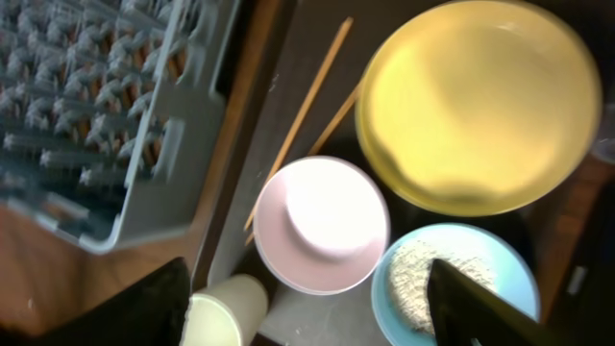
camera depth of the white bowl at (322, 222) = 12.5 inches.
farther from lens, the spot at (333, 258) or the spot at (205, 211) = The spot at (205, 211).
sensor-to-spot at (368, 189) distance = 10.6 inches.
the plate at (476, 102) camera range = 11.0 inches.
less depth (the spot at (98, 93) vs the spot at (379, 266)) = The spot at (379, 266).
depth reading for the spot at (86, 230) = 11.5 inches.
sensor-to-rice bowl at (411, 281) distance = 11.1 inches.
